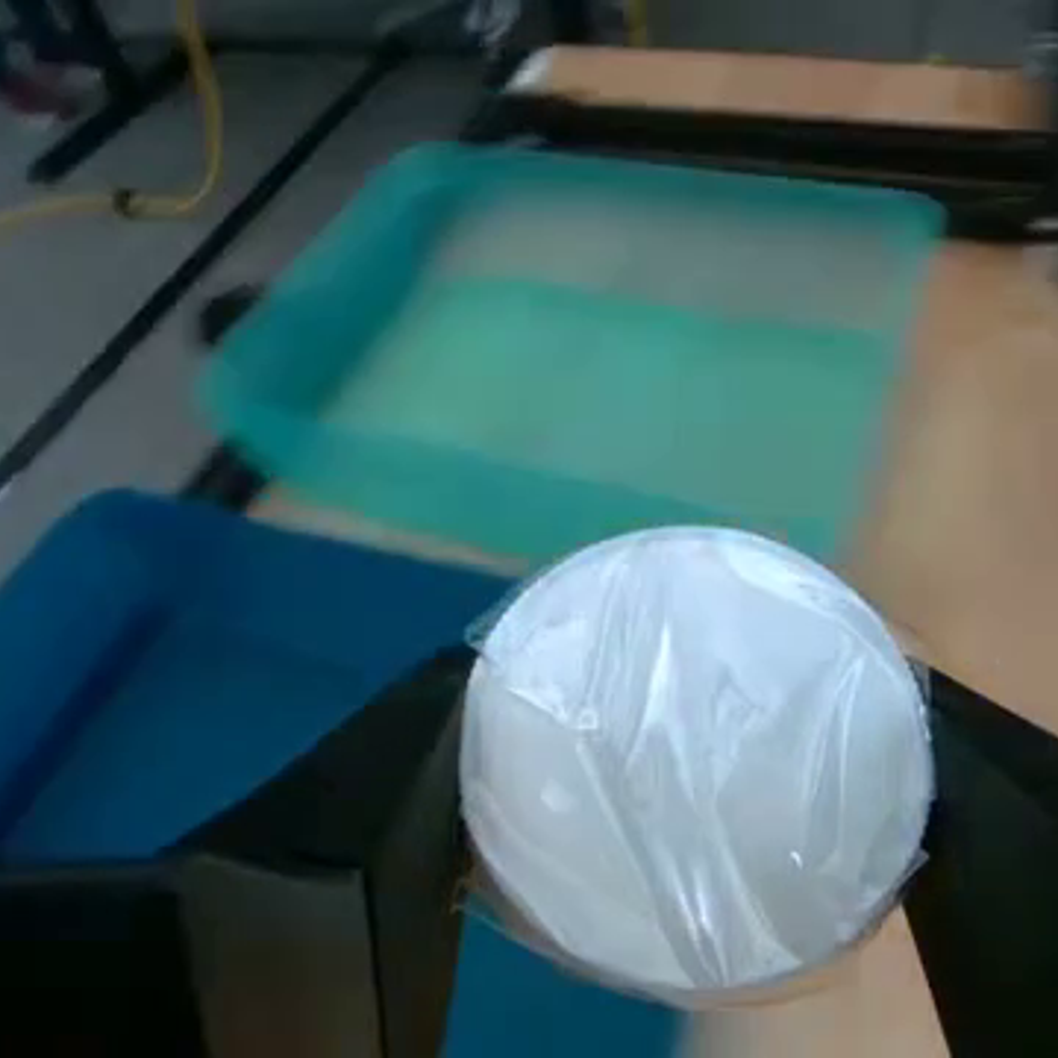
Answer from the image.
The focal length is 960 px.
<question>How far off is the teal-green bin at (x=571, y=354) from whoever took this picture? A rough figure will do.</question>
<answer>46 centimetres</answer>
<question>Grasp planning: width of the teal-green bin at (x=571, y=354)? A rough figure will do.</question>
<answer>28 centimetres</answer>
